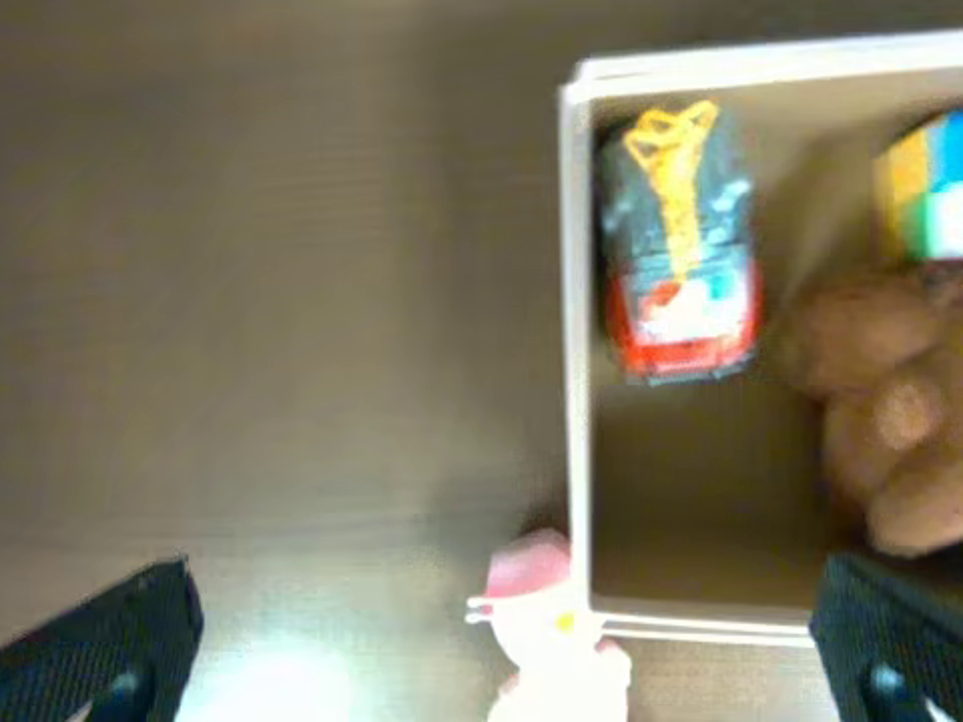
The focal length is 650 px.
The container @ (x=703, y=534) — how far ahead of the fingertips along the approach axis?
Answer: About 0.172 meters
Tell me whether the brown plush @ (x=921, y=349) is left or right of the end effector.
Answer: Right
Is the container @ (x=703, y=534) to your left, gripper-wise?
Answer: No
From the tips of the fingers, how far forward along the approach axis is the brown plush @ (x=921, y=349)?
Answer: About 0.136 meters
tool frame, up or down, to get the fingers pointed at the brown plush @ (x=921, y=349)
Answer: Down
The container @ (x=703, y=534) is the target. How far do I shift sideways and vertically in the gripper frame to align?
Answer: 0.091 meters right / 0.138 meters down
